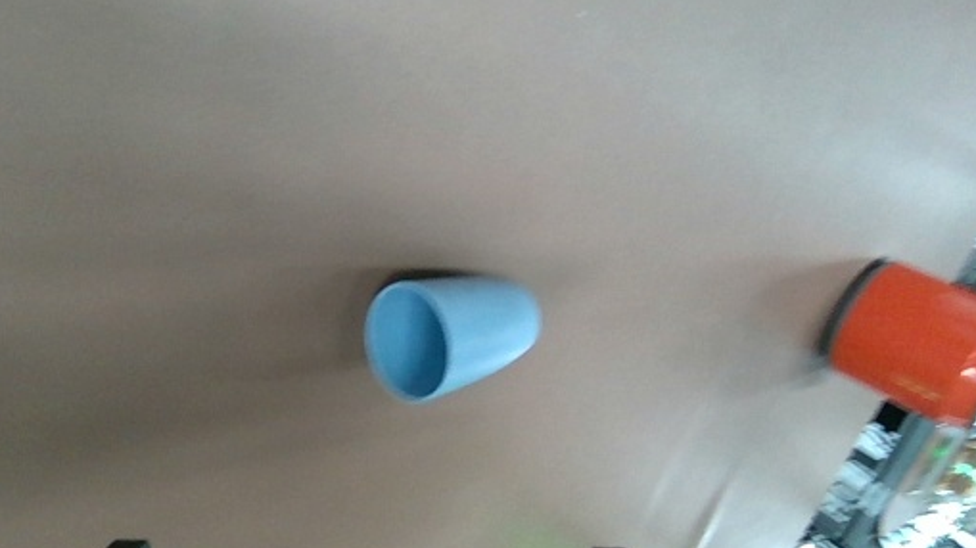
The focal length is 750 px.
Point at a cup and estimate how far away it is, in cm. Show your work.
Position in the image: (426, 357)
Edges: (429, 278), (473, 382)
Size in pixels = √((473 - 429)² + (382 - 278)²) = 113 px
Physical size ≈ 7.3 cm
Distance from the camera = focal length × physical size / size in pixels = 750 × 7.3 / 113 = 48.5 cm
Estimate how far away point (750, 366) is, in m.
0.956
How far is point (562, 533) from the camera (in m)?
0.832
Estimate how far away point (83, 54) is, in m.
0.324
